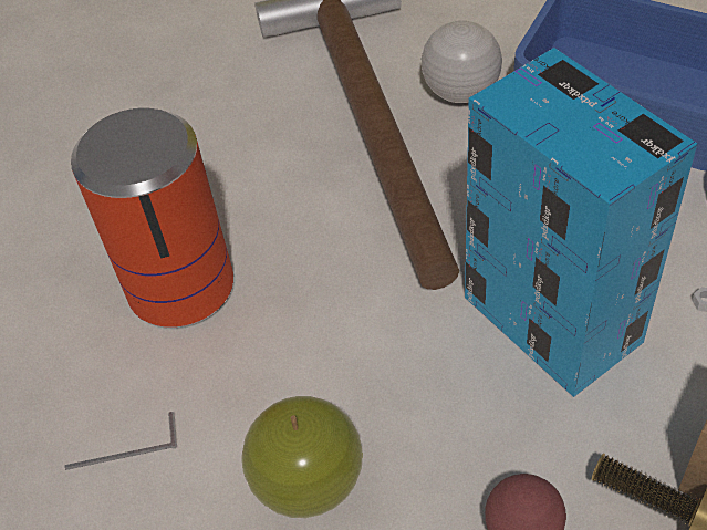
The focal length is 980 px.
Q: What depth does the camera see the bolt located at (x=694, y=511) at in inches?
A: The camera is 19 in from the bolt located at (x=694, y=511).
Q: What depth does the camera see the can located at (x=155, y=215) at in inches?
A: The camera is 20 in from the can located at (x=155, y=215).
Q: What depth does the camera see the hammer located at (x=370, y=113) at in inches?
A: The camera is 26 in from the hammer located at (x=370, y=113).
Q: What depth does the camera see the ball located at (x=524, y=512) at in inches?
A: The camera is 18 in from the ball located at (x=524, y=512).
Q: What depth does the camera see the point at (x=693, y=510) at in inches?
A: The camera is 19 in from the point at (x=693, y=510).
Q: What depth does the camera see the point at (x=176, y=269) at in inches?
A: The camera is 22 in from the point at (x=176, y=269).
